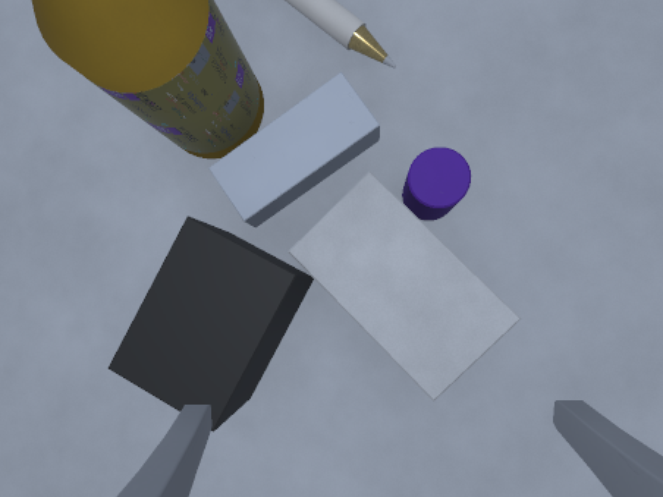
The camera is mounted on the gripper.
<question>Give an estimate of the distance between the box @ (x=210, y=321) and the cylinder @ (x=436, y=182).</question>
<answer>138 mm</answer>
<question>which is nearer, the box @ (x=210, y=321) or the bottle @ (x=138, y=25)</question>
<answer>The bottle</answer>
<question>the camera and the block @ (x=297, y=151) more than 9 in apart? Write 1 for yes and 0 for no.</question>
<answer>1</answer>
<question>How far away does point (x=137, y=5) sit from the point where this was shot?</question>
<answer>188 mm</answer>
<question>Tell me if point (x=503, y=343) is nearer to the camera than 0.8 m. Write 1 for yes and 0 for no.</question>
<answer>1</answer>
